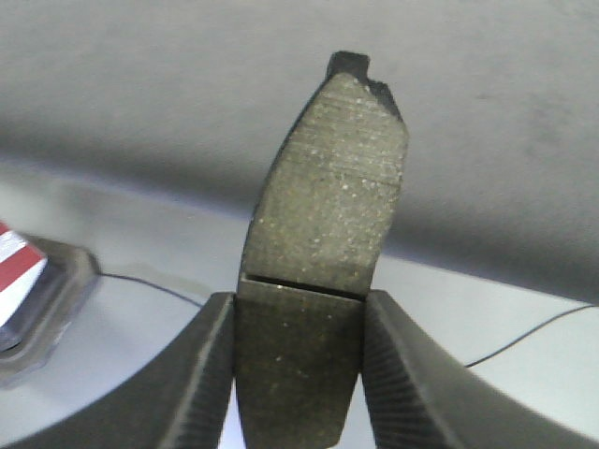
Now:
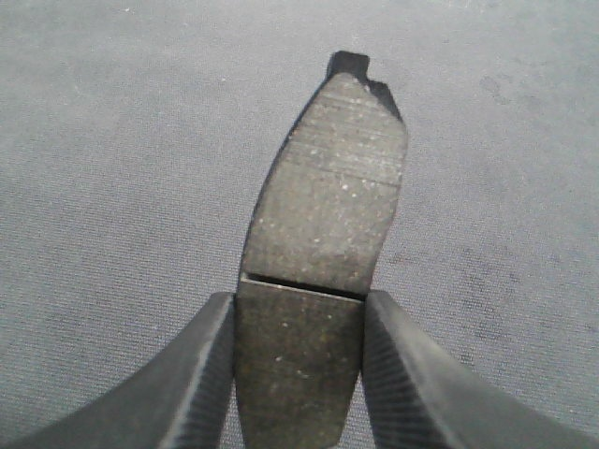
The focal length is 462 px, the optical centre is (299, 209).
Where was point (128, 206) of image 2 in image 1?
[283, 57]
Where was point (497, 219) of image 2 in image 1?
[557, 81]
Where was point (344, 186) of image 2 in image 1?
moved
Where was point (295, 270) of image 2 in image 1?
moved
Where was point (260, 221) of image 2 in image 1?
moved
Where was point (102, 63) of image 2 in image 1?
out of view
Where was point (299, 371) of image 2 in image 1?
moved
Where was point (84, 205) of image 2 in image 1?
[252, 54]
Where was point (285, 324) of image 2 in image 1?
moved
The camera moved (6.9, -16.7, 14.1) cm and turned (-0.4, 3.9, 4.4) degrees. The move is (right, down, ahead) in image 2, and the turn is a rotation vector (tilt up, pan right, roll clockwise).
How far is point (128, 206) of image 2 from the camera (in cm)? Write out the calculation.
In image 1: (283, 57)
Lens distortion: small
Corrected for the turn = (283, 57) rotated by (0.4, -3.9, -4.4) degrees = (239, 55)
Parallax in y = 55 − 206 = -151 px
Pixels from centre = 55 − 209 = -154 px
Depth = (focal length × move down − pixels from centre × move ahead) ÷ parallax = (462 × (-16.7) − (-154) × 14.1) ÷ (-151) = (-7715.4 − (-2171.4)) ÷ (-151) = -5544 ÷ (-151) = 36.7 cm
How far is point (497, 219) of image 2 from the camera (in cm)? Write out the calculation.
In image 1: (557, 81)
Lens distortion: small
Corrected for the turn = (557, 81) rotated by (0.4, -3.9, -4.4) degrees = (508, 64)
Parallax in y = 64 − 219 = -155 px
Pixels from centre = 64 − 209 = -145 px
Depth = (focal length × move down − pixels from centre × move ahead) ÷ parallax = (462 × (-16.7) − (-145) × 14.1) ÷ (-155) = (-7715.4 − (-2044.5)) ÷ (-155) = -5670.9 ÷ (-155) = 36.6 cm
